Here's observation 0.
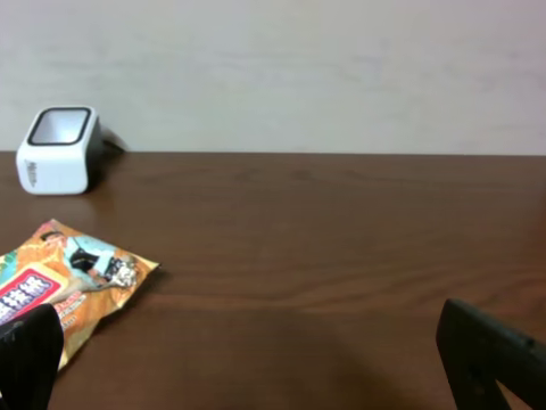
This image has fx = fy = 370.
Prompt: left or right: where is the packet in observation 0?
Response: left

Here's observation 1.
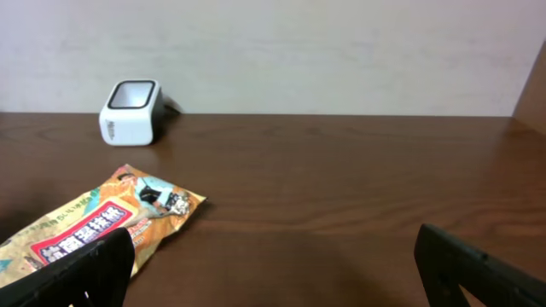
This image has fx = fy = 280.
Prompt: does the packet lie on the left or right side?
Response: left

